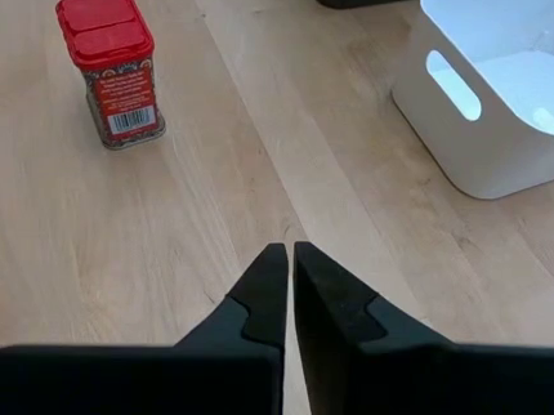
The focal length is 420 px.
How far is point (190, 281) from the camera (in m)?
0.25
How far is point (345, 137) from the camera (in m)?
0.32
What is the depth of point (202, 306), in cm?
24.2
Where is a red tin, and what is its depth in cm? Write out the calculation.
Location: (111, 66)
Edges: (84, 76), (153, 53)
Apparent span = √((153 - 84)² + (76 - 53)²) = 73 px
Physical span ≈ 4.1 cm
Distance from the camera = focal length × physical span / apparent span = 420 × 4.1 / 73 = 23.6 cm
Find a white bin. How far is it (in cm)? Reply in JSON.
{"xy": [451, 132], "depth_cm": 28.4}
